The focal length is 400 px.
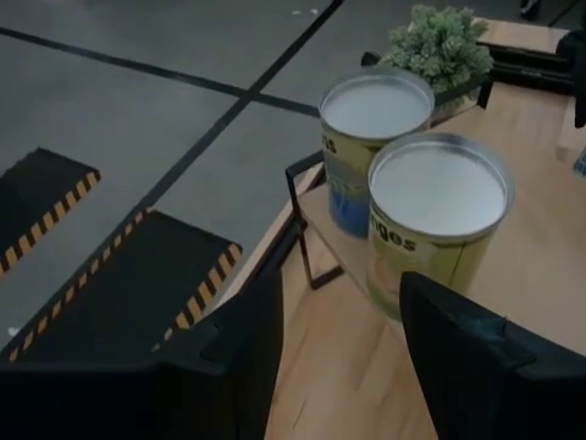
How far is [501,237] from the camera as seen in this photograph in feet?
0.896

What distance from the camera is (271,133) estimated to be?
6.233ft

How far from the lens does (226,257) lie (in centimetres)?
147.7

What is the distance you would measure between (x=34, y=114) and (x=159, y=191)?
42.86 inches

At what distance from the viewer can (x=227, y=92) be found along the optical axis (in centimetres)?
215.9

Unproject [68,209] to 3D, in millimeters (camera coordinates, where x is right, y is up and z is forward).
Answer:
(-972, 45, 1763)

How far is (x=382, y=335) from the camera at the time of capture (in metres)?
0.387

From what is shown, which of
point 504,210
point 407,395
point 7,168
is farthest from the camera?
point 7,168

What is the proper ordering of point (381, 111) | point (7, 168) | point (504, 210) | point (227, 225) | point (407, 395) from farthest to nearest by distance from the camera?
point (7, 168), point (227, 225), point (407, 395), point (381, 111), point (504, 210)

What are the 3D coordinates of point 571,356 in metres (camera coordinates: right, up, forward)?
(0.044, -0.022, 0.060)

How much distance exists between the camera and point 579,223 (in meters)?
0.271

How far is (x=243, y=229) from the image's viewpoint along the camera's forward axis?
1566 millimetres

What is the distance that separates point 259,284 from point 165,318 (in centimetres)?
137.0

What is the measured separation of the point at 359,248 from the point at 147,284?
4.337 ft

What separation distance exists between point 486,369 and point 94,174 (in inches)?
80.96

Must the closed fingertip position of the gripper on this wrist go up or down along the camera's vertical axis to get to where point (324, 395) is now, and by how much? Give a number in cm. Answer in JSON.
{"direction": "down", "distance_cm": 14.1}

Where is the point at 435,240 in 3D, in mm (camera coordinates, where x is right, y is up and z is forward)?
(63, -9, 172)

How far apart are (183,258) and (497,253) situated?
1.356 metres

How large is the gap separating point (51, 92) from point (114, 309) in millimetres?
1645

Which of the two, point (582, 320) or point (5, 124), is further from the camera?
point (5, 124)

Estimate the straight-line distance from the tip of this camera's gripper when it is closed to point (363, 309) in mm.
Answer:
312

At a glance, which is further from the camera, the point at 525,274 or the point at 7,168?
the point at 7,168

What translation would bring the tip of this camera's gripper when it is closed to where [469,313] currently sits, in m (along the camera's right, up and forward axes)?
(0.019, 0.002, -0.032)

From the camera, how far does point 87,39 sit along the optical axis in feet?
9.021

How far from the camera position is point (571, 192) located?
0.944 ft

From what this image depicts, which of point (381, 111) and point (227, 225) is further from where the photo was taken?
point (227, 225)

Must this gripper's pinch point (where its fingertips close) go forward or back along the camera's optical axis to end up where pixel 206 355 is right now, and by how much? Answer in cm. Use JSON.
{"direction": "back", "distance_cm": 4.7}
